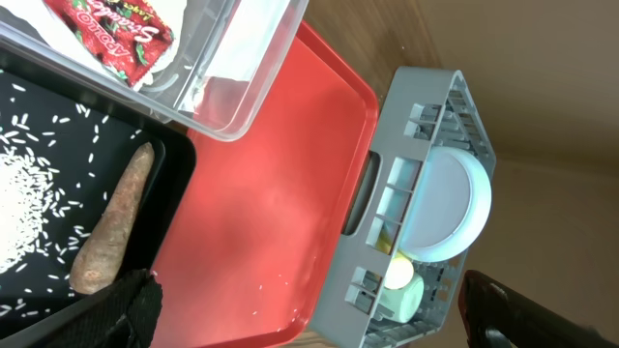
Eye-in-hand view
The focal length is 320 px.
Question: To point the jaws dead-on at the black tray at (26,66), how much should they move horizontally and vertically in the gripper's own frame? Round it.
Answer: Left 18 cm, then up 5 cm

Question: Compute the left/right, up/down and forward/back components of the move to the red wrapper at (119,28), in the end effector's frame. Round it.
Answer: Left 13 cm, then up 7 cm, then forward 17 cm

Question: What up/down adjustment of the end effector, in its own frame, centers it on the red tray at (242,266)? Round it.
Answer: Down 20 cm

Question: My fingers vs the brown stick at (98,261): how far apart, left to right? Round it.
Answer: Left 16 cm

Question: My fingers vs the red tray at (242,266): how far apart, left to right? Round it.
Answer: Left 8 cm

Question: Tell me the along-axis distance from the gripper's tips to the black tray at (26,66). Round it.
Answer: 14 cm

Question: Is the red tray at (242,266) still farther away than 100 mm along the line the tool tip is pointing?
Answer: Yes

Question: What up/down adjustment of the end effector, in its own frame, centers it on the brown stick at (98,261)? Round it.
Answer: Down 9 cm

